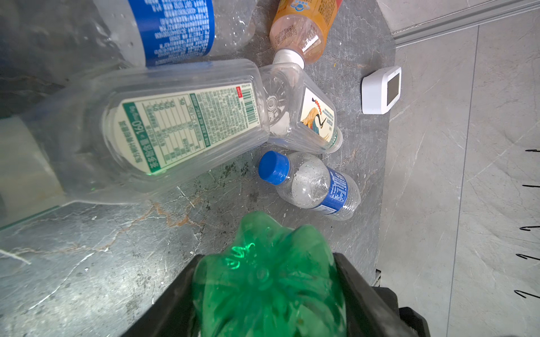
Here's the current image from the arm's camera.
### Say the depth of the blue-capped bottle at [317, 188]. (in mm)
201 millimetres

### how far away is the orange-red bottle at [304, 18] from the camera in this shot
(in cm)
16.9 centimetres

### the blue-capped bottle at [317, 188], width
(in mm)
53 millimetres

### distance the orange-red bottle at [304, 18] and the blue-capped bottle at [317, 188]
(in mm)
152 millimetres

